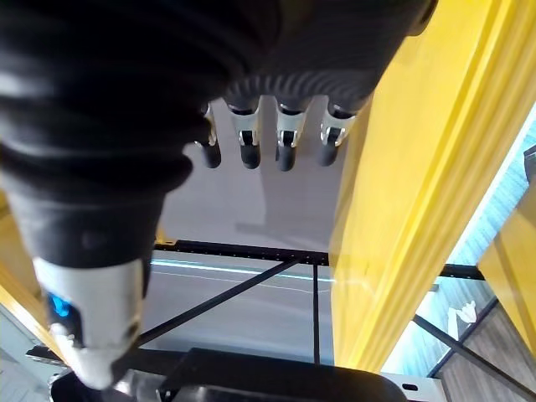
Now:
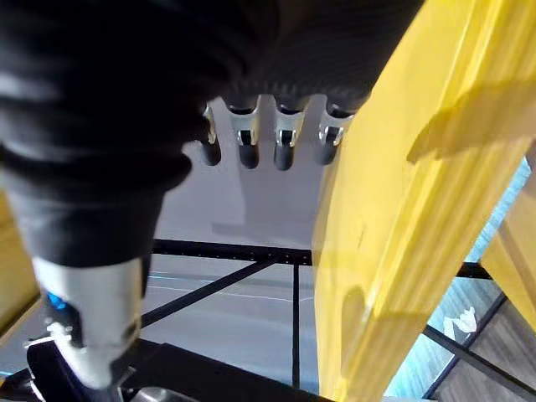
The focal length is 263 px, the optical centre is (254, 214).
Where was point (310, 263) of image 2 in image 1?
[327, 263]
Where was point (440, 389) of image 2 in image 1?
[443, 369]
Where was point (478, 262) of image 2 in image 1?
[476, 265]
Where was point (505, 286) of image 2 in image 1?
[496, 288]
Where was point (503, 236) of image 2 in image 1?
[497, 245]
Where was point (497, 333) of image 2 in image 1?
[494, 325]
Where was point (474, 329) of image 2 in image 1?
[474, 320]
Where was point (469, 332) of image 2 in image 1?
[469, 322]
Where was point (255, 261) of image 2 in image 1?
[280, 263]
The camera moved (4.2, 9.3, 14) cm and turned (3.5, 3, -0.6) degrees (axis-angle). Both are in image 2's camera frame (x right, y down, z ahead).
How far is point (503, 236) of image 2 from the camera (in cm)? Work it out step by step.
Match in image 1: (497, 245)
Lens distortion: small
Without the rotation = (497, 245) rotated by (-3.5, -3, 0.6) degrees = (474, 262)
Parallax in x = 474 - 503 = -29 px
Pixels from centre = 474 - 254 = 220 px
Depth = (focal length * move right - pixels from centre * move ahead) / parallax = (263 * 4.2 - 220 * 14) / (-29) = (1104.6 - 3080) / (-29) = -1975.4 / (-29) = 68.1 cm
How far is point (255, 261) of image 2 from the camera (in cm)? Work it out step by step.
Match in image 1: (280, 263)
Lens distortion: small
Without the rotation = (280, 263) rotated by (-3.5, -3, 0.6) degrees = (266, 280)
Parallax in y = 280 - 261 = 19 px
Pixels from centre = 280 - 214 = 66 px
Depth = (focal length * move down - pixels from centre * move ahead) / parallax = (263 * 9.3 - 66 * 14) / 19 = (2445.9 - 924) / 19 = 1521.9 / 19 = 80.1 cm
